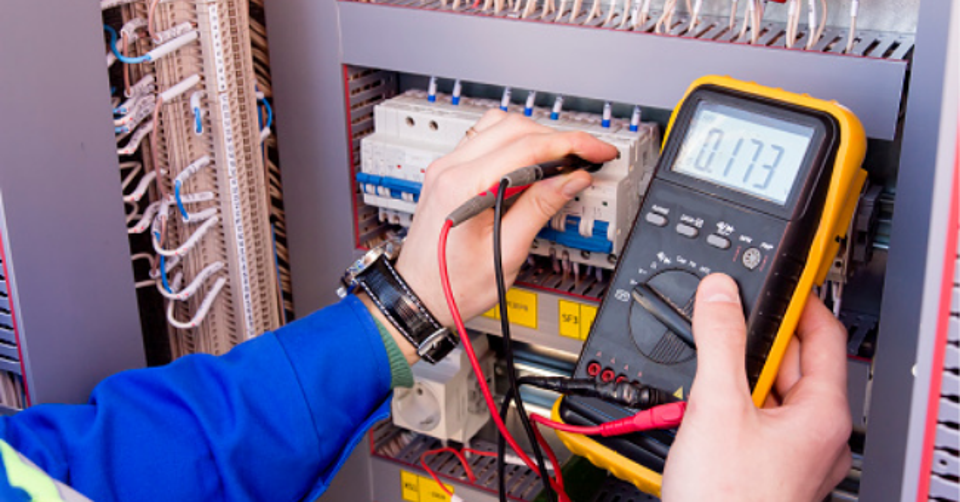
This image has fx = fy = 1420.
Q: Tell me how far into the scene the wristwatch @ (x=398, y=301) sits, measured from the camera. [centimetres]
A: Roughly 72.8 centimetres from the viewpoint.
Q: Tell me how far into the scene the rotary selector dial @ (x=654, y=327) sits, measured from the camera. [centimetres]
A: Roughly 66.6 centimetres from the viewpoint.
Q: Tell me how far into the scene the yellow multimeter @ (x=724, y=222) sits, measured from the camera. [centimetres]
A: Roughly 66.1 centimetres from the viewpoint.
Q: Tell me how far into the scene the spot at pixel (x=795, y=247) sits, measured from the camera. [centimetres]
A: Roughly 64.4 centimetres from the viewpoint.
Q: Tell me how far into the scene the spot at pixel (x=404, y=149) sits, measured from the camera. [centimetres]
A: Roughly 77.5 centimetres from the viewpoint.
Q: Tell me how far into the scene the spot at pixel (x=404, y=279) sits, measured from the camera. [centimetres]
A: Roughly 73.6 centimetres from the viewpoint.
